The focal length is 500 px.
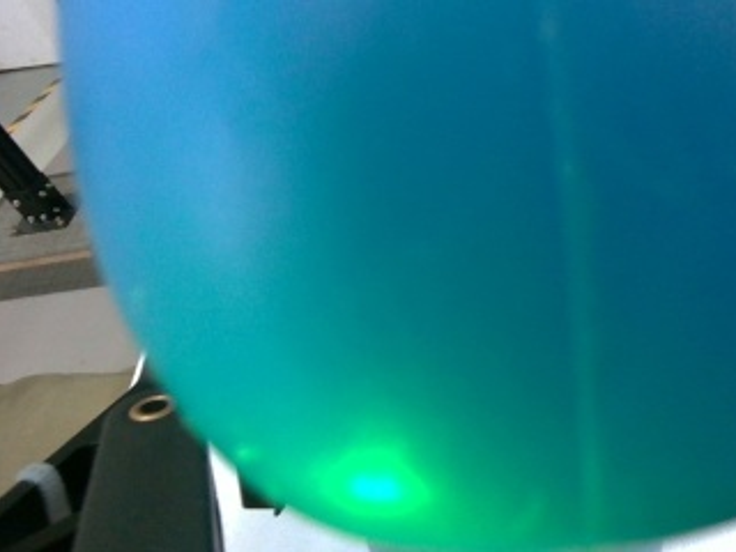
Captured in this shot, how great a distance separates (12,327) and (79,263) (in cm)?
24.1

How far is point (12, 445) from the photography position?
0.342m

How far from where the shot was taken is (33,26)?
2.875m

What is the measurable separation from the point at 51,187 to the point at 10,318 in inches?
19.31

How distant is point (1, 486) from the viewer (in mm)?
329

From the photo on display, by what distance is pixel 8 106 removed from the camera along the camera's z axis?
2.647 m

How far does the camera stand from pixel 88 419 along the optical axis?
1.153ft

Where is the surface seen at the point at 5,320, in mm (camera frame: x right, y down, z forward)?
(-954, 119, 1403)

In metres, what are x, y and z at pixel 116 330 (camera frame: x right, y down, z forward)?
(-0.620, 0.134, 1.292)

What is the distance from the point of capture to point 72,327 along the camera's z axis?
52.38 inches

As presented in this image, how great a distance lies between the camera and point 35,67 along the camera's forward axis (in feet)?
9.827

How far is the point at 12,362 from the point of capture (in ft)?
4.211

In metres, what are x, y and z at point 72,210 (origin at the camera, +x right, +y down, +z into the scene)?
(-0.954, -0.213, 1.703)

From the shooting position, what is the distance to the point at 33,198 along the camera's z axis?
164.7cm
